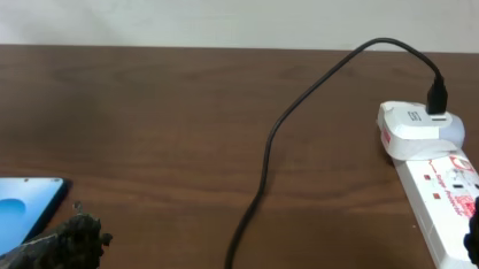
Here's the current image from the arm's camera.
Prompt: Determine whether the phone is within 14 centimetres of the end-effector fingertips.
Response: no

Prompt: Along the approach direction, how far must the gripper still advance to reach the black plug? Reply in plain English.
Response: For the fingertips to be even with the black plug, the arm must advance 24 centimetres.

Prompt: The narrow white power strip at pixel (442, 183) is on the left or the right of the end effector? Reply in plain English.
Response: To reach the narrow white power strip at pixel (442, 183), the hand has to go right.

Prompt: Tell me the sideways distance I'd have to cover to line up with the black plug. Reply in plain English.
Response: Relative to the jaws, the side-to-side position of the black plug is 15 centimetres right.

